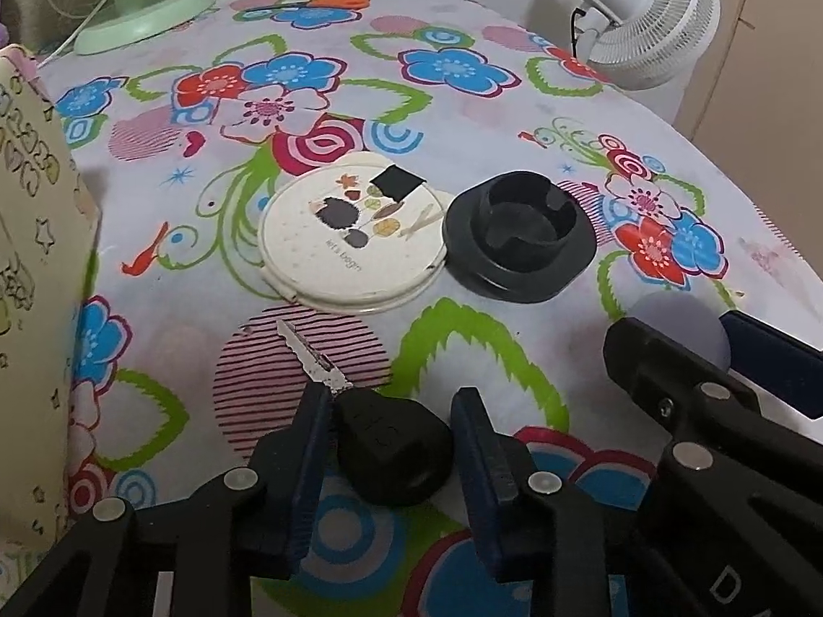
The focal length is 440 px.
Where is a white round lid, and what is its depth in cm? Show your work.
Position in the image: (344, 248)
Opposite edges: (260, 226), (442, 238)
Size in pixels = sqrt((442 - 260)^2 + (238 - 226)^2) = 182 px
Actual size: about 6.9 cm
Distance from the camera = focal length * actual size / size in pixels = 440 * 6.9 / 182 = 16.7 cm
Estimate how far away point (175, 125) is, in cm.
23.1
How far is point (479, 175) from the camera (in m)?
0.200
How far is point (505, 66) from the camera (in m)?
0.286
